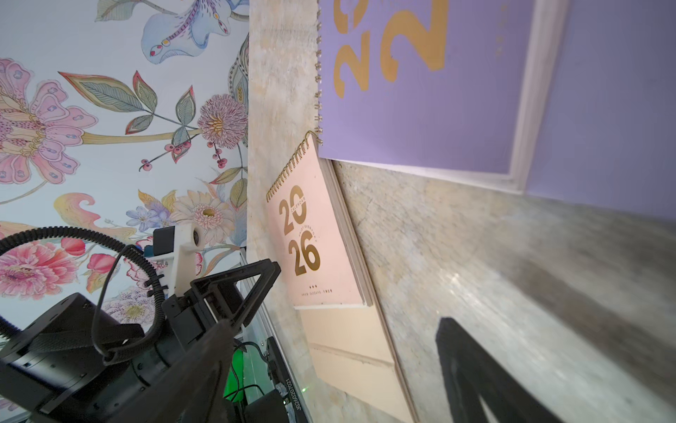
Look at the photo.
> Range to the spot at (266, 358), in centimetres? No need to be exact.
The depth is 42cm.
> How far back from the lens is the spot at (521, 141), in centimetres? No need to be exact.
Roughly 9cm.
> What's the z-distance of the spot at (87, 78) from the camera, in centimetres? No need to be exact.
Approximately 32cm.
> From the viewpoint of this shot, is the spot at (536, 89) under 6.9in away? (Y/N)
Y
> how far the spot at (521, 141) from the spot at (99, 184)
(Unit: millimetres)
Around 541mm.
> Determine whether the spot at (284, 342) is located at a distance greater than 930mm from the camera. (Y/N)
N
